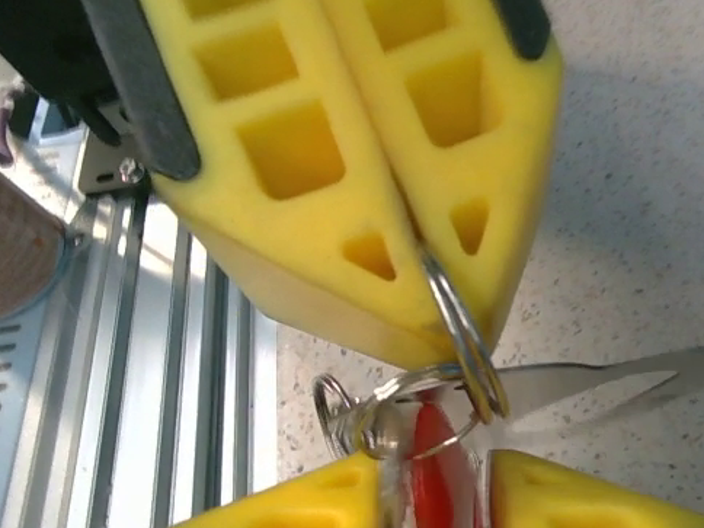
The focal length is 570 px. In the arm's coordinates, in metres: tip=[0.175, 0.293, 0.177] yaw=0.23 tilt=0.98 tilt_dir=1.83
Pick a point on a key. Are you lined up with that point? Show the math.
Key: pixel (445, 502)
Spot straight below the gripper: (441, 479)
Offset right in the picture ~ 0.001 m
Offset up in the picture ~ -0.004 m
Picture right, in the arm's axes = (cos(yaw), sin(yaw)) = (cos(0.23), sin(0.23)) = (0.974, 0.228)
Picture up, in the arm's axes = (-sin(yaw), cos(yaw)) = (-0.228, 0.974)
Move = offset right * picture right + offset up * picture up = 0.001 * (0.974, 0.228) + (-0.004) * (-0.228, 0.974) = (0.002, -0.004) m
Target = tip + move = (0.175, 0.293) + (0.002, -0.004) = (0.177, 0.289) m
Length of the move = sqrt(0.002**2 + (-0.004)**2) = 0.004 m
Lined up (within 0.02 m)? 0.004 < 0.02, so yes
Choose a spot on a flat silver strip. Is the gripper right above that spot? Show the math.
Flat silver strip: pixel (620, 376)
Spot straight below the gripper: (441, 479)
Offset right in the picture ~ 0.077 m
Offset up in the picture ~ 0.071 m
Picture right, in the arm's axes = (cos(yaw), sin(yaw)) = (cos(0.23), sin(0.23)) = (0.974, 0.228)
Picture up, in the arm's axes = (-sin(yaw), cos(yaw)) = (-0.228, 0.974)
Move = offset right * picture right + offset up * picture up = 0.077 * (0.974, 0.228) + 0.071 * (-0.228, 0.974) = (0.059, 0.087) m
Target = tip + move = (0.175, 0.293) + (0.059, 0.087) = (0.234, 0.380) m
Length of the move = sqrt(0.059**2 + 0.087**2) = 0.105 m
Lined up (within 0.02 m)? 0.105 >= 0.02, so no
